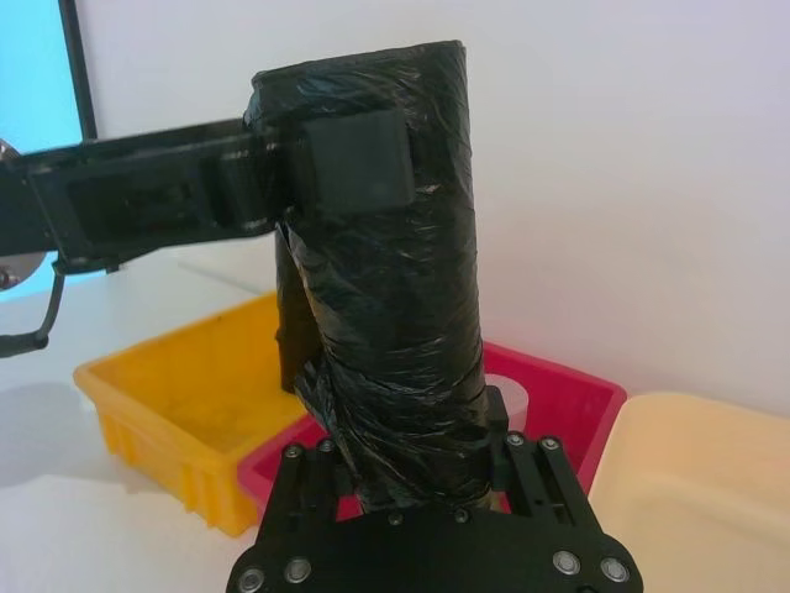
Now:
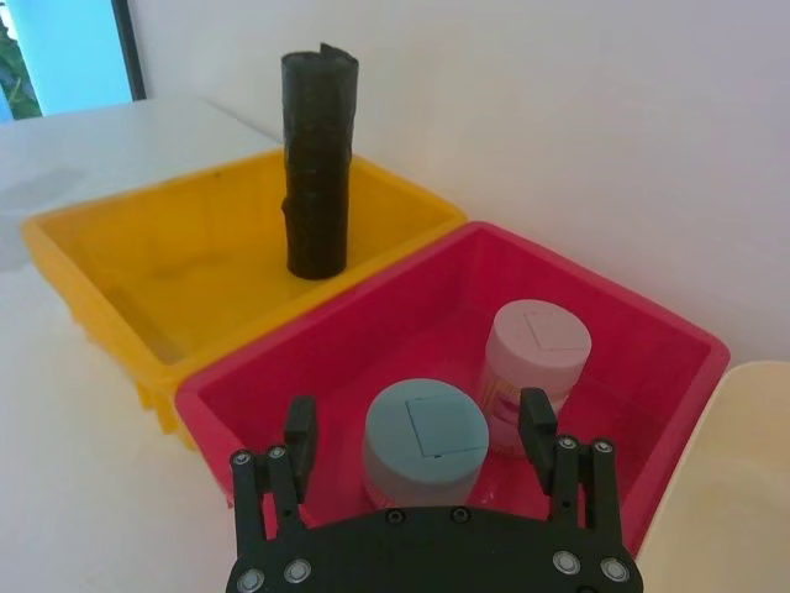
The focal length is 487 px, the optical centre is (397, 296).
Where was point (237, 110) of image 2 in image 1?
[210, 269]
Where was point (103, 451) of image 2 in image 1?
[157, 549]
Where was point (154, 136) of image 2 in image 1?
[141, 298]
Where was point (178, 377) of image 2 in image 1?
[235, 459]
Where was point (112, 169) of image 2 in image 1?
[109, 329]
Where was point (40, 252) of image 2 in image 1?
[93, 391]
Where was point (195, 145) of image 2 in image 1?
[178, 301]
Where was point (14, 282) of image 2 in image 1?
[44, 429]
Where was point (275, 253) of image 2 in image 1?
[269, 378]
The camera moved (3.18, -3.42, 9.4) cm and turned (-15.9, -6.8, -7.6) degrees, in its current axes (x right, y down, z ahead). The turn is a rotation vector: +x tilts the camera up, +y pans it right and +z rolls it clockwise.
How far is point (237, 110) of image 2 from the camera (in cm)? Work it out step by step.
In image 1: (210, 269)
Lens distortion: small
Without the rotation = (210, 269) rotated by (15.9, 6.8, 7.6) degrees = (279, 110)
Disparity in x = 279 - 237 = 42 px
Pixels from centre = 279 - 397 = -118 px
Depth = (focal length * move right - pixels from centre * move ahead) / disparity = (487 * 3.18 - (-118) * 9.4) / 42 = (1548.66 - (-1109.2)) / 42 = 2657.86 / 42 = 63.3 cm
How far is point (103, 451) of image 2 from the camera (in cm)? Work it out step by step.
In image 1: (157, 549)
Lens distortion: small
Without the rotation = (157, 549) rotated by (15.9, 6.8, 7.6) degrees = (223, 363)
Disparity in x = 223 - 103 = 120 px
Pixels from centre = 223 - 397 = -174 px
Depth = (focal length * move right - pixels from centre * move ahead) / disparity = (487 * 3.18 - (-174) * 9.4) / 120 = (1548.66 - (-1635.6)) / 120 = 3184.26 / 120 = 26.5 cm
